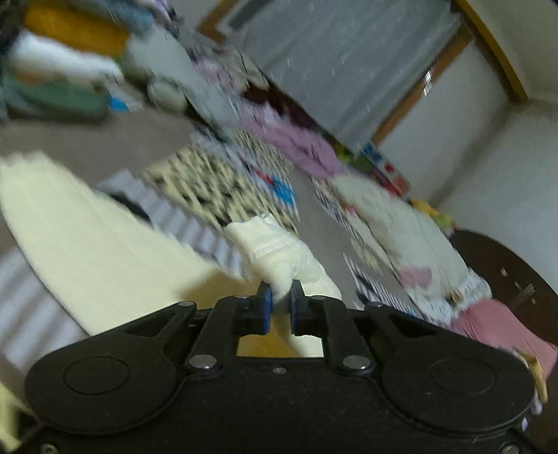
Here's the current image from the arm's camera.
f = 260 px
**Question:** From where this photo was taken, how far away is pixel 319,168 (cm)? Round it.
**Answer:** 132 cm

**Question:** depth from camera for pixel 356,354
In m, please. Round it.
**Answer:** 0.06 m

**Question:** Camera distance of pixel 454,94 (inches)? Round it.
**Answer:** 59 in

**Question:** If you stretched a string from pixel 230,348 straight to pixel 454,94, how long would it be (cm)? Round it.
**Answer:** 224 cm

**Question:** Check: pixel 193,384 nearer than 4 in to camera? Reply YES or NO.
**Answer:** YES

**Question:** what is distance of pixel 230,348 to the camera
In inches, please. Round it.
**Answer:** 3 in

